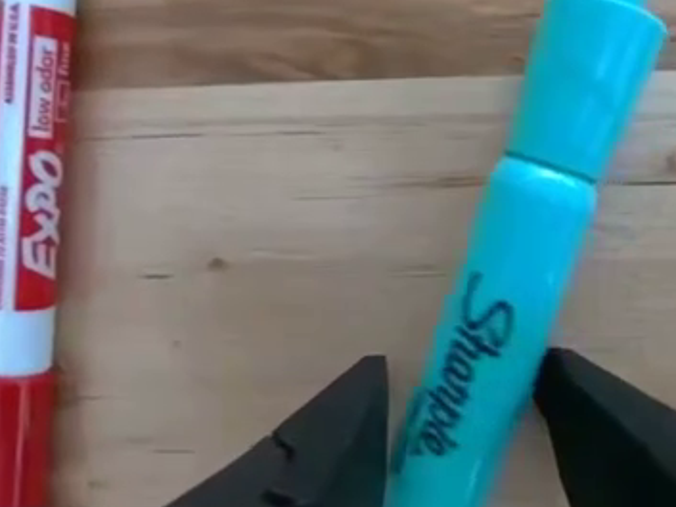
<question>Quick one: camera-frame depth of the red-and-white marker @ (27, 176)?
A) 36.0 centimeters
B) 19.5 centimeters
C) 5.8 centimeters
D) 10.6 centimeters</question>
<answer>D</answer>
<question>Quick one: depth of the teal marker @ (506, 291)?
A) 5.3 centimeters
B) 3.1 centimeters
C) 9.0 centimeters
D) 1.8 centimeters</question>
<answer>C</answer>
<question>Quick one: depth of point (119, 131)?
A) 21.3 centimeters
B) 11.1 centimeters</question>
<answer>B</answer>
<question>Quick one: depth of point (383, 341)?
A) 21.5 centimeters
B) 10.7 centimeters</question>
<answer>B</answer>
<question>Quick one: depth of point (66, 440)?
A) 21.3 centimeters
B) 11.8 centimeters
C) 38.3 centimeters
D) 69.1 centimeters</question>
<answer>B</answer>
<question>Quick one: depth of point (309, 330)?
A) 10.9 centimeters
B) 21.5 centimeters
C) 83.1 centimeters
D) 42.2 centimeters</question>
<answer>A</answer>
